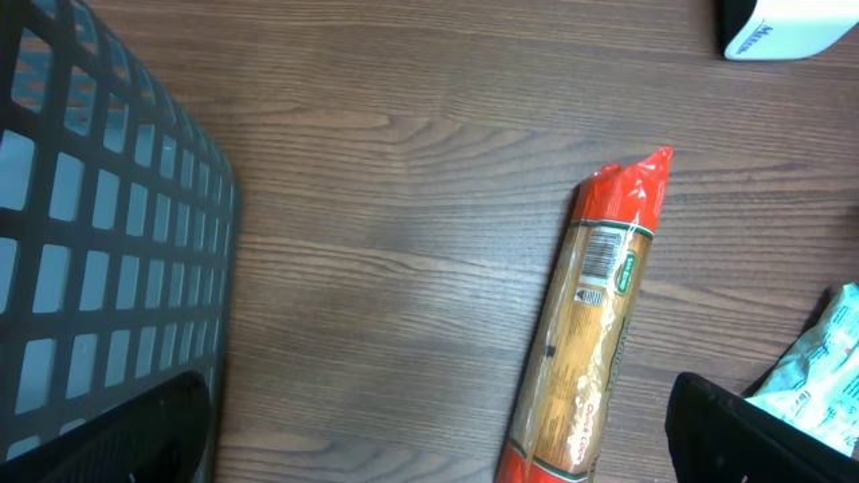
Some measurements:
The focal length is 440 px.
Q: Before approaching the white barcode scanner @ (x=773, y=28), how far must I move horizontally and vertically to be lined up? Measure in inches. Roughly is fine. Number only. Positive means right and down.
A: (11, -3)
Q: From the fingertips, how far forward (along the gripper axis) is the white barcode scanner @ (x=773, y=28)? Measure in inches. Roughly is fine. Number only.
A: 13
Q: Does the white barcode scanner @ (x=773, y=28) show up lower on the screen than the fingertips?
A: no
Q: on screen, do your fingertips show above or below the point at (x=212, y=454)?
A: above
